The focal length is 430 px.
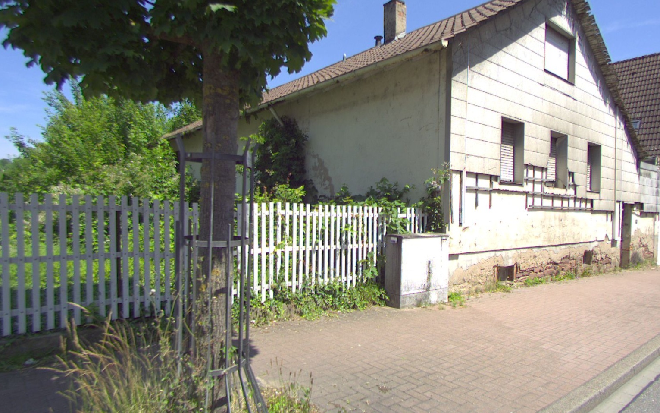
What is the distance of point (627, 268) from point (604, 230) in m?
2.87

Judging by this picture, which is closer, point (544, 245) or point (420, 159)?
point (420, 159)

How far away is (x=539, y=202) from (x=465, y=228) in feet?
9.13

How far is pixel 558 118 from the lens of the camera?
378 inches

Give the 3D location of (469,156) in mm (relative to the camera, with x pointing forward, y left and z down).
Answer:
(7388, -2406, -823)

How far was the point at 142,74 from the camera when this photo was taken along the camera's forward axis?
241cm

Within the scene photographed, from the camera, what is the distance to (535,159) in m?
8.92

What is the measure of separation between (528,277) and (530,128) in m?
2.98

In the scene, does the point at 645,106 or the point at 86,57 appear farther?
the point at 645,106

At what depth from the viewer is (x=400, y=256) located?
20.2 ft

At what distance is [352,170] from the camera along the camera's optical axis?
889 centimetres

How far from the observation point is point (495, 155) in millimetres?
7924

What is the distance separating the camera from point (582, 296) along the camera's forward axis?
25.3 feet

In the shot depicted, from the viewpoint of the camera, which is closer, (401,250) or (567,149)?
(401,250)

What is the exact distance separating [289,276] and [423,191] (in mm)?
3111

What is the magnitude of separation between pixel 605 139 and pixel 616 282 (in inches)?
152

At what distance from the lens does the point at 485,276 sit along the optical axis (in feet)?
25.8

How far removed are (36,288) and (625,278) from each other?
1187 centimetres

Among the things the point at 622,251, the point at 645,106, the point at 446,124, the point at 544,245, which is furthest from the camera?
the point at 645,106

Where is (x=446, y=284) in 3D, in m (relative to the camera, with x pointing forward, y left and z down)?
(6.72, -1.85, 1.19)

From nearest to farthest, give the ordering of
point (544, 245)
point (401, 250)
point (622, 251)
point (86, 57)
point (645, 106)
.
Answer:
point (86, 57) → point (401, 250) → point (544, 245) → point (622, 251) → point (645, 106)

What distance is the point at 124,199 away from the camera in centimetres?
1265

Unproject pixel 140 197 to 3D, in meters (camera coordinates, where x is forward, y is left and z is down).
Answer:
(11.87, 5.23, -0.22)
